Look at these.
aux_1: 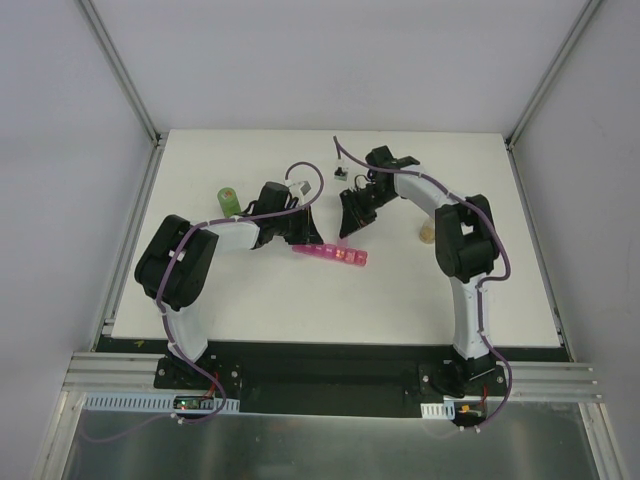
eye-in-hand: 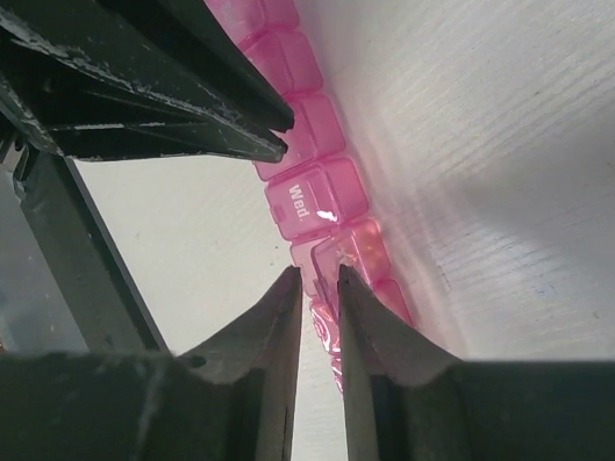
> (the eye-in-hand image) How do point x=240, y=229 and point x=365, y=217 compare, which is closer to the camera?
point x=365, y=217
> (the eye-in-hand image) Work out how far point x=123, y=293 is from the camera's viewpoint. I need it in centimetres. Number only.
40.5
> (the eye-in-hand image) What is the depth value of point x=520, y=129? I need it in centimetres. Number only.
15.1
